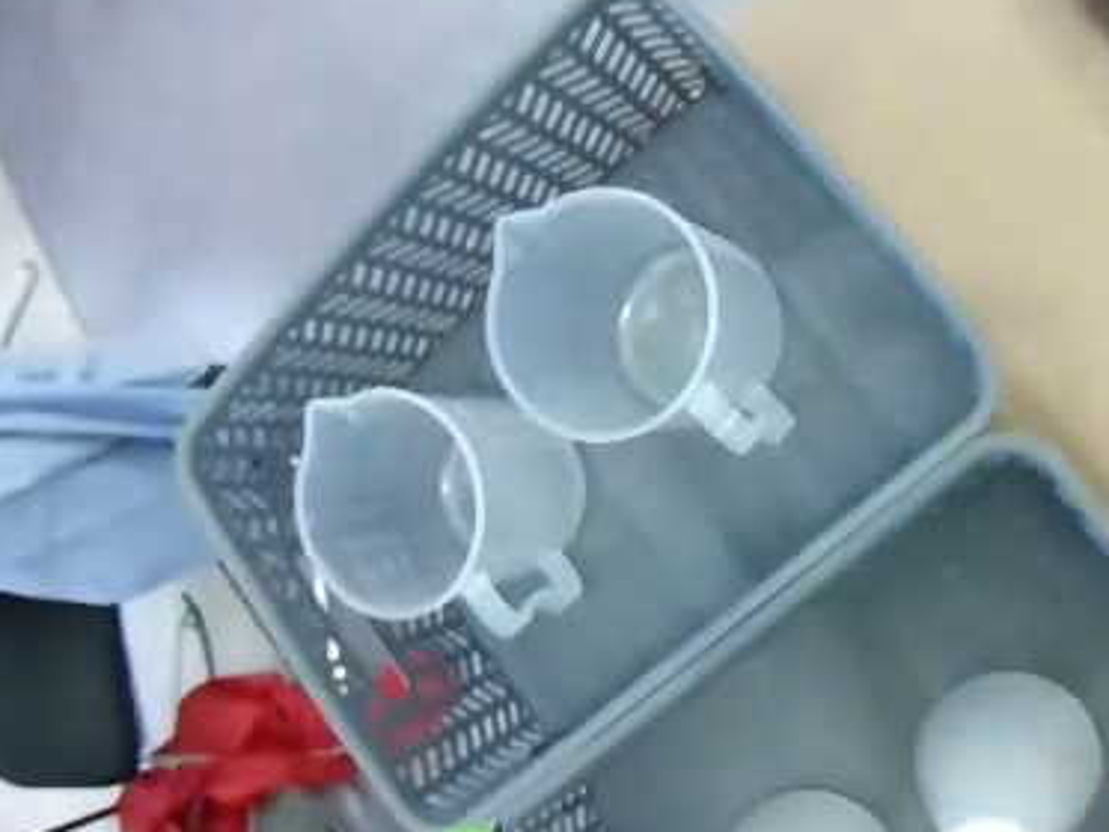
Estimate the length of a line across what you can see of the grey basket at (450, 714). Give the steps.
True size ≈ 32.6 cm
Edge pixels: (276, 640), (831, 174)
Size in the image = sqrt((831 - 276)^2 + (640 - 174)^2) = 725 px
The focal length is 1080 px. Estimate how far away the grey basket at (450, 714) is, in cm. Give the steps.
Depth = focal length * true size / size in the image = 1080 * 32.6 / 725 = 48.6 cm
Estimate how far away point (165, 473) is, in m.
1.360
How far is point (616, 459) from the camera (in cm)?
52.0
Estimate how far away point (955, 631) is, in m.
0.479
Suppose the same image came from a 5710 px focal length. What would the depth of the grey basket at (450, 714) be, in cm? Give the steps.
Depth = focal length * true size / size in the image = 5710 * 32.6 / 725 = 256.8 cm
